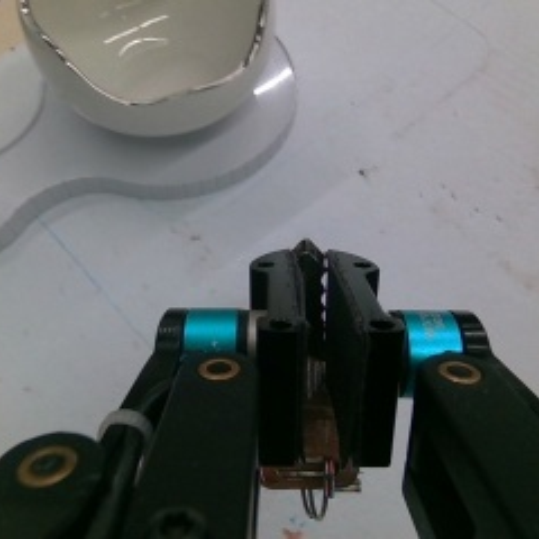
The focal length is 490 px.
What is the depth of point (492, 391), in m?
0.067
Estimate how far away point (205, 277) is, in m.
0.280
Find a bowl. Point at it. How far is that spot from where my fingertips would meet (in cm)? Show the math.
Where the fingertips would meet: pixel (304, 301), depth ≈ 11.4 cm
Bowl: pixel (151, 61), depth ≈ 31.8 cm
Ahead = object depth - fingertip depth = 31.8 - 11.4 = 20.4 cm
Right of the fingertips ≈ -8.2 cm
Down from the fingertips ≈ -14.4 cm
Straight-line distance = sqrt(ahead^2 + right^2 + down^2) = sqrt(20.4^2 + (-8.2)^2 + (-14.4)^2) = 26.3 cm
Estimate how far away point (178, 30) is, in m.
0.316
